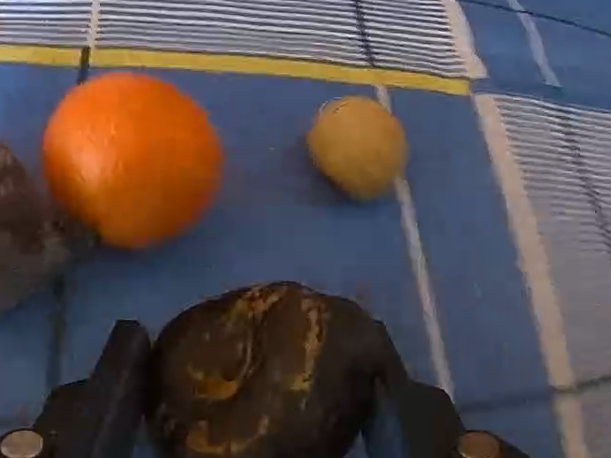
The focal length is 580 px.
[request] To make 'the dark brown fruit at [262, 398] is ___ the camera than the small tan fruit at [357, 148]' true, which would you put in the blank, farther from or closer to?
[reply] Closer to
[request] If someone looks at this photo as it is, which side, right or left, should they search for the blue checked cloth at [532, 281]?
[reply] Right
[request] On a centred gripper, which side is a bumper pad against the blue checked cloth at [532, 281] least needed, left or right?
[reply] Left
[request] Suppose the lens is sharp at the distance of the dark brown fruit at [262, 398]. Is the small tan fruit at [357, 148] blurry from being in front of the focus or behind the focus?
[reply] Behind the focus
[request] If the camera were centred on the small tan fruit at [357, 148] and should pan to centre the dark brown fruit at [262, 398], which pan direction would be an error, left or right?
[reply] Right
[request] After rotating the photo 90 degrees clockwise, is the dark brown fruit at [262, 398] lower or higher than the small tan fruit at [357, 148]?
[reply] Higher
